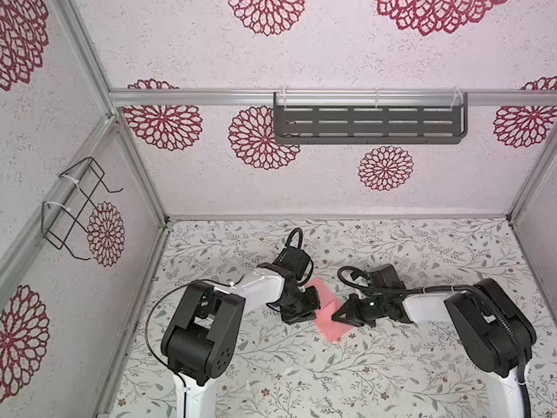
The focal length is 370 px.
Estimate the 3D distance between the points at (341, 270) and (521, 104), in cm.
66.0
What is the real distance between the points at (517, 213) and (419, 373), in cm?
68.6
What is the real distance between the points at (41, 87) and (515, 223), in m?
1.351
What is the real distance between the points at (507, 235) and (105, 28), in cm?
122.2
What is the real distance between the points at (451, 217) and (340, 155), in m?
0.443
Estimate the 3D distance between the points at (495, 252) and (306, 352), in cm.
66.9
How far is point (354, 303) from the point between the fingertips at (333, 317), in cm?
10.9
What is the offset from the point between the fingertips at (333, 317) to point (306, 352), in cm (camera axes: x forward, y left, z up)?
-6.0, 7.0, -7.7
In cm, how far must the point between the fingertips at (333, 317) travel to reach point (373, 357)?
14.9
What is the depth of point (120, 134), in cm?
100.2
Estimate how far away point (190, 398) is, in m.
0.576
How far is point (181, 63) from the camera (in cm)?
89.9
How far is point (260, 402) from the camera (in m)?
0.859
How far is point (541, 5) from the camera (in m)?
0.808
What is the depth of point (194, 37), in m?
0.850
